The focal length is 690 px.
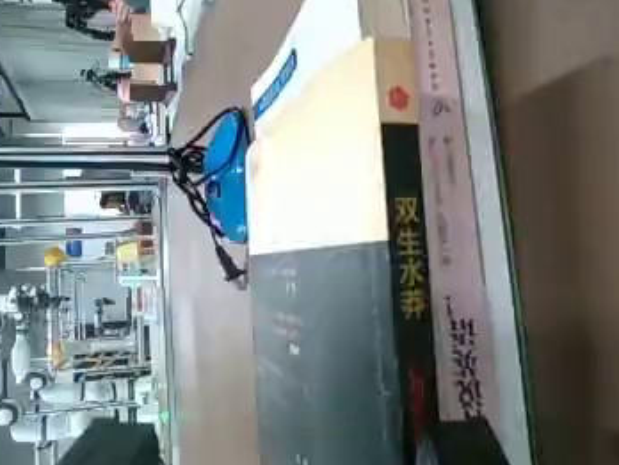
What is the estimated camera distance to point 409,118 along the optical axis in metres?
0.16

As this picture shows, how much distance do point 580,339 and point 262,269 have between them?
0.14 metres

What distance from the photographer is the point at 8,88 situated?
5.60m

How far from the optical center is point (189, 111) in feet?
4.31

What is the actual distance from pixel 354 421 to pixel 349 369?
1.3 cm

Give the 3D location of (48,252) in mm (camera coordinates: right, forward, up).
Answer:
(-1900, 5091, -142)

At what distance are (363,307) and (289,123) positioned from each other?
3.31 inches

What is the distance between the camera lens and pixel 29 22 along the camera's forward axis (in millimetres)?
5329

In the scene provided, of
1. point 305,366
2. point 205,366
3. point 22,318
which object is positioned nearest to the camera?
point 305,366

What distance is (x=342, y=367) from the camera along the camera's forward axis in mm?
187

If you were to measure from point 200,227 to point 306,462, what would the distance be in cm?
93.6

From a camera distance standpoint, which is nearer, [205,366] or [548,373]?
[548,373]

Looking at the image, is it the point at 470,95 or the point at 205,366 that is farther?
the point at 205,366

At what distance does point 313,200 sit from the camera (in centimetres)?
20.7

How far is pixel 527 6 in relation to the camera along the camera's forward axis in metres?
0.20

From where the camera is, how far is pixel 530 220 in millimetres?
202

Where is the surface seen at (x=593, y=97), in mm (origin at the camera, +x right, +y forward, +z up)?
(72, 171, 34)

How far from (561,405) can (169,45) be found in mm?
1645

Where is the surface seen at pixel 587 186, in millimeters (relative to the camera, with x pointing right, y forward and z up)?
(72, 175, 12)

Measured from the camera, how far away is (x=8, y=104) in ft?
18.52

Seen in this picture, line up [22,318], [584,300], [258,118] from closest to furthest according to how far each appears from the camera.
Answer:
[584,300] → [258,118] → [22,318]

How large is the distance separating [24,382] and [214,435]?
282.2 cm

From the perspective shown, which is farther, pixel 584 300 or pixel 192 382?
pixel 192 382
